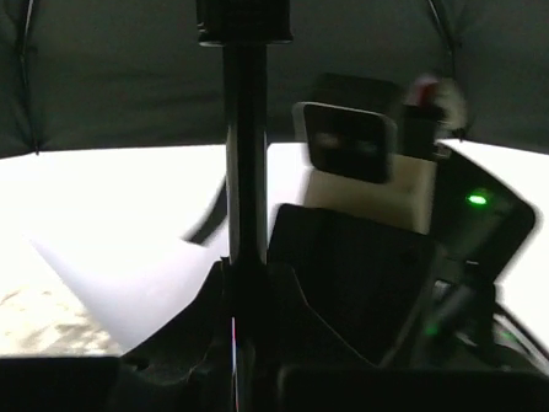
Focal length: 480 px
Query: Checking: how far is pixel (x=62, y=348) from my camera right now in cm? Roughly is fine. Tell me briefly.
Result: Somewhere near 65 cm.
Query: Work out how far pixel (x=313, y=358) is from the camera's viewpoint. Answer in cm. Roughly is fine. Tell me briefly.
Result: Somewhere near 8 cm.
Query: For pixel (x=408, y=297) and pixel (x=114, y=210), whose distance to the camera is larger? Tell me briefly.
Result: That would be pixel (x=114, y=210).
